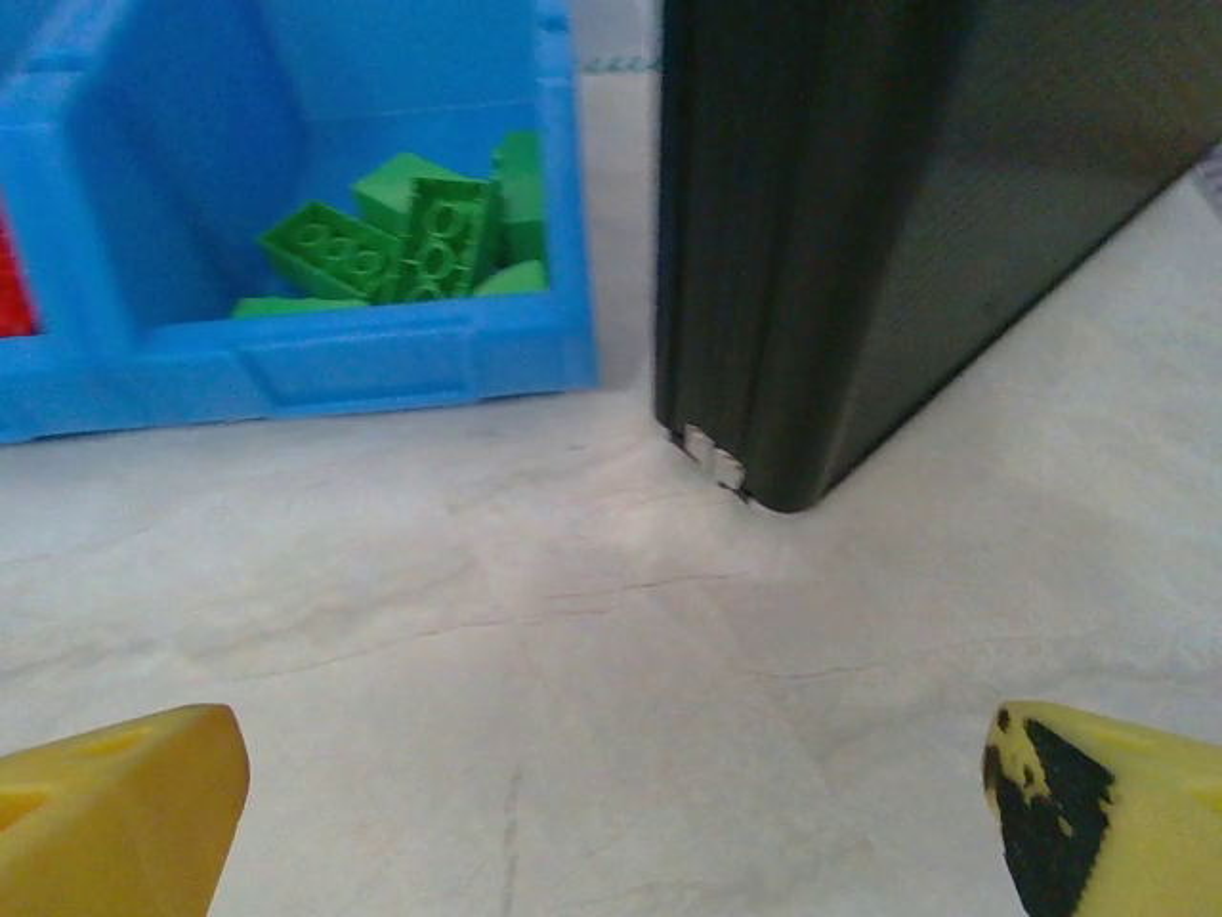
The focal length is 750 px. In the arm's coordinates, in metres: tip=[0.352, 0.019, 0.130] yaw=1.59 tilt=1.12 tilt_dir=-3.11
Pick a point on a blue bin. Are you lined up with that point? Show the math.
Blue bin: at (344, 360)
Where the gripper would land if lowered vertically: (627, 891)
Gap right in the picture ≈ -0.084 m
Gap up in the picture ≈ 0.139 m
Picture right, in the arm's axes = (cos(yaw), sin(yaw)) = (cos(1.59), sin(1.59)) = (-0.019, 1.000)
Picture up, in the arm's axes = (-sin(yaw), cos(yaw)) = (-1.000, -0.019)
Move = gap right × picture right + gap up × picture up = -0.084 × (-0.019, 1.000) + 0.139 × (-1.000, -0.019) = (-0.137, -0.087) m
New position = tip + move = (0.352, 0.019) + (-0.137, -0.087) = (0.215, -0.068) m
Length of the move = √((-0.137)² + (-0.087)²) = 0.162 m
Lined up (within 0.02 m)? 0.162 ≥ 0.02, so no
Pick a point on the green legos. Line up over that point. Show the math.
Green legos: at (424, 234)
Where the gripper would land if lowered vertically: (627, 891)
Gap right in the picture ≈ -0.073 m
Gap up in the picture ≈ 0.215 m
Picture right, in the arm's axes = (cos(yaw), sin(yaw)) = (cos(1.59), sin(1.59)) = (-0.019, 1.000)
Picture up, in the arm's axes = (-sin(yaw), cos(yaw)) = (-1.000, -0.019)
Move = gap right × picture right + gap up × picture up = -0.073 × (-0.019, 1.000) + 0.215 × (-1.000, -0.019) = (-0.214, -0.077) m
New position = tip + move = (0.352, 0.019) + (-0.214, -0.077) = (0.138, -0.058) m
Length of the move = √((-0.214)² + (-0.077)²) = 0.227 m
Lined up to begin with (within 0.02 m)? 0.227 ≥ 0.02, so no
